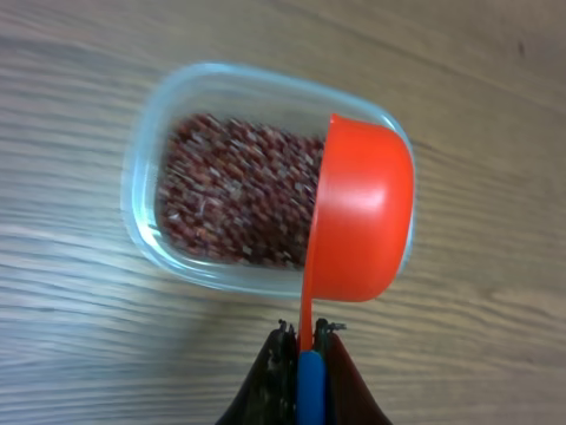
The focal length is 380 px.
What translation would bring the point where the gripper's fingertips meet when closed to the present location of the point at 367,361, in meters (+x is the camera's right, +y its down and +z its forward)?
(0.056, 0.078, 0.190)

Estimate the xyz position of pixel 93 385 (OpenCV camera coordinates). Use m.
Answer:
(-0.110, 0.101, 0.233)

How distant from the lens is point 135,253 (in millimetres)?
249

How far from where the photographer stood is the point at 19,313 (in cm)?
22.8

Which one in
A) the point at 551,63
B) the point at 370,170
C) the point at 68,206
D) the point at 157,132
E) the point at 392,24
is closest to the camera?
the point at 370,170

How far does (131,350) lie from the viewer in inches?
9.50

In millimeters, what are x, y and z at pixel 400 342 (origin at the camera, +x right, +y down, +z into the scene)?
(93, 103, 295)

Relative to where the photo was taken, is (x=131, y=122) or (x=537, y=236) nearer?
(x=131, y=122)

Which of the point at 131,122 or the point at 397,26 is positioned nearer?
the point at 131,122

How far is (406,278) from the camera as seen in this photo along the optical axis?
30.4 centimetres

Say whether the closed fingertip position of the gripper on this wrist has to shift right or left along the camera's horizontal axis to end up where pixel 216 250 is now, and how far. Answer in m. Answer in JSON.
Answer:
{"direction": "left", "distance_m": 0.048}

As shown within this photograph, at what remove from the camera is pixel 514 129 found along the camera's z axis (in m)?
0.366

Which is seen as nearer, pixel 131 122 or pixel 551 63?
pixel 131 122

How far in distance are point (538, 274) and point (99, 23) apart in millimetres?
421

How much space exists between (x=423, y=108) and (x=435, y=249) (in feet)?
0.418

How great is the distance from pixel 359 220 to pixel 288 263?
15.0 cm

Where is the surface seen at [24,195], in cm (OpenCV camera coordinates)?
(-15.2, -1.0, 23.7)

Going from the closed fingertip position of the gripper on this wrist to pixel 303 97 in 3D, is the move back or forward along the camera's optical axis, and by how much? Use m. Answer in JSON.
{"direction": "forward", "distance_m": 0.129}

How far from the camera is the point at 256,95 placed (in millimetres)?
222

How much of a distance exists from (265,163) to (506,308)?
0.843 ft

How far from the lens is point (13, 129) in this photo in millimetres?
240

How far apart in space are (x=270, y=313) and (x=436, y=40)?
29.2 centimetres

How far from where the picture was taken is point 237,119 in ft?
0.819

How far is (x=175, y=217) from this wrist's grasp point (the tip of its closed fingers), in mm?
158

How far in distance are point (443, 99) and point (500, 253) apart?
152 millimetres

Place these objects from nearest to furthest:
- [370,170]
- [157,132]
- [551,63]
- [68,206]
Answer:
[370,170] → [157,132] → [68,206] → [551,63]

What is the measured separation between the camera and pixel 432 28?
0.352 m
